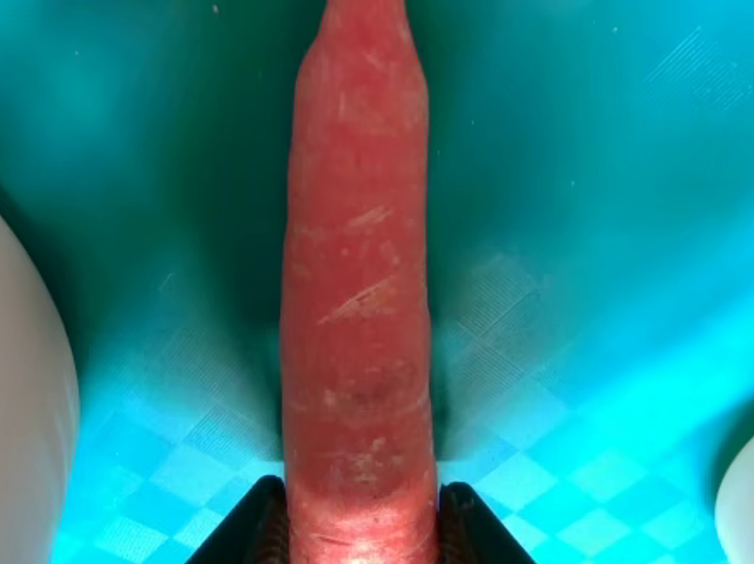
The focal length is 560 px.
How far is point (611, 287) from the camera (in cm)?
8.6
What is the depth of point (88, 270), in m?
0.083
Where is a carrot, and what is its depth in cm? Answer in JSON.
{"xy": [356, 318], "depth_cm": 6.7}
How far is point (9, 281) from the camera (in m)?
0.071
